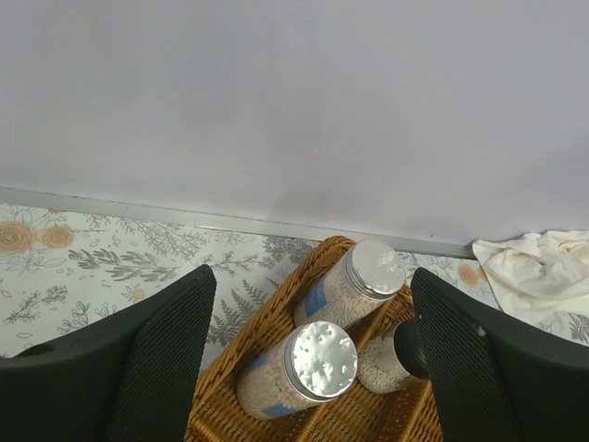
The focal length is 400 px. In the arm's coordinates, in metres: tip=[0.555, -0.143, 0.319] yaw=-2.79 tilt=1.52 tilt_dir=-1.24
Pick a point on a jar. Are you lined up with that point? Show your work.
Jar: pixel (300, 375)
Spot straight below the gripper: (184, 418)
Gap right in the picture: about 0.055 m
Gap up in the picture: about 0.008 m
Picture right, in the arm's axes = (cos(yaw), sin(yaw)) = (cos(-2.79), sin(-2.79)) = (-0.939, -0.344)
Picture up, in the arm's axes = (-sin(yaw), cos(yaw)) = (0.344, -0.939)
Move = gap right * picture right + gap up * picture up = 0.055 * (-0.939, -0.344) + 0.008 * (0.344, -0.939) = (-0.049, -0.026) m
Target = tip + move = (0.555, -0.143) + (-0.049, -0.026) = (0.506, -0.169) m
Length of the move = sqrt((-0.049)^2 + (-0.026)^2) = 0.055 m
Lined up (within 0.02 m)? 0.055 >= 0.02, so no
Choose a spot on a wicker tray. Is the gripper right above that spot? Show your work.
Wicker tray: pixel (395, 416)
Spot straight below the gripper: (184, 418)
Gap right in the picture: about 0.218 m
Gap up in the picture: about 0.016 m
Picture right, in the arm's axes = (cos(yaw), sin(yaw)) = (cos(-2.79), sin(-2.79)) = (-0.939, -0.344)
Picture up, in the arm's axes = (-sin(yaw), cos(yaw)) = (0.344, -0.939)
Move = gap right * picture right + gap up * picture up = 0.218 * (-0.939, -0.344) + 0.016 * (0.344, -0.939) = (-0.199, -0.090) m
Target = tip + move = (0.555, -0.143) + (-0.199, -0.090) = (0.356, -0.233) m
Length of the move = sqrt((-0.199)^2 + (-0.090)^2) = 0.218 m
Lined up (within 0.02 m)? 0.218 >= 0.02, so no
